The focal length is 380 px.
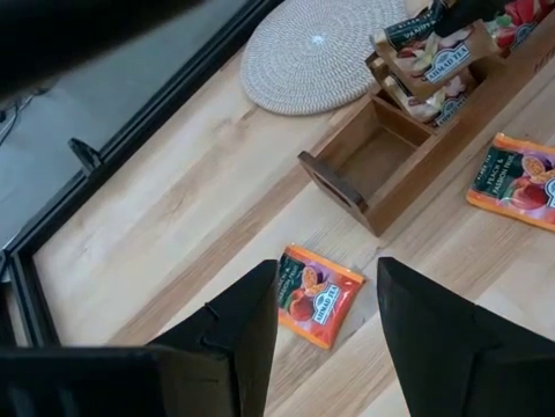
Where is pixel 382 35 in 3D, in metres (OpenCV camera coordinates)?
(0.074, -0.122, 0.261)

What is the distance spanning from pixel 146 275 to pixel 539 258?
35.8 cm

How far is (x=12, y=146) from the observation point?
2.402 meters

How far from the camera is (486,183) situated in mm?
286

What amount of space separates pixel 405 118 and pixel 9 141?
2805 millimetres

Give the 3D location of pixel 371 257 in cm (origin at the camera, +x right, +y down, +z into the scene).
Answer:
(7.8, 4.1, 30.6)

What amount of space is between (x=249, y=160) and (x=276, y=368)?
0.690 feet

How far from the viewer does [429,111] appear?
0.293m

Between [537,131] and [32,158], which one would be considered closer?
[537,131]

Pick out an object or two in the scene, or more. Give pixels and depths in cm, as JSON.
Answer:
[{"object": "red sachet", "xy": [317, 294], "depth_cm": 30.7}]

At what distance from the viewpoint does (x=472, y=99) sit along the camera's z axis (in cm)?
27.4

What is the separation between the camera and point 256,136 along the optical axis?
0.415m

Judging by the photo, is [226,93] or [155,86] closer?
[226,93]

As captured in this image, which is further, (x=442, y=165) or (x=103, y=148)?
(x=103, y=148)

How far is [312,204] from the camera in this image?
35.0 centimetres

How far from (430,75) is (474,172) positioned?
8.8 cm

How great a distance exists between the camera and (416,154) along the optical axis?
0.273 metres

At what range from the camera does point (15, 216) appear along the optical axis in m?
2.101
